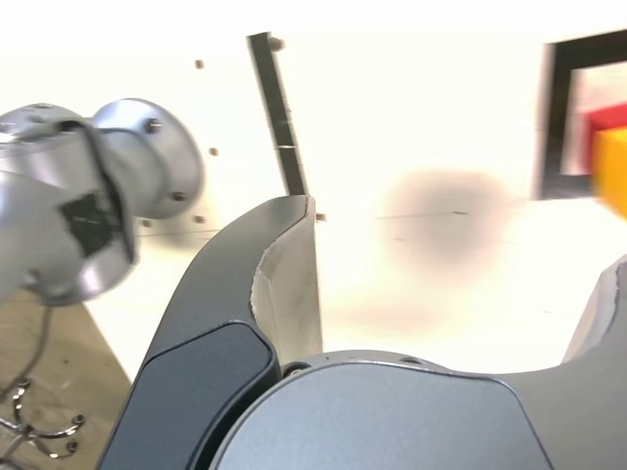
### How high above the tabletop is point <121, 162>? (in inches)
2.2

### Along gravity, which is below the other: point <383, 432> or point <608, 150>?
point <608, 150>

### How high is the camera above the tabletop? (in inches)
11.2

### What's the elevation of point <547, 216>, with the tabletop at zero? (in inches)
0.0

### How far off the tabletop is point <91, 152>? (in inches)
3.3

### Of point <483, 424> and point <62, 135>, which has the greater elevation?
point <483, 424>

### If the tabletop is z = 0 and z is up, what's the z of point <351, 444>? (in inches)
10.0

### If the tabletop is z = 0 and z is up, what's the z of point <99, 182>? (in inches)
3.5

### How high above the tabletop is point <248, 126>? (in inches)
0.0

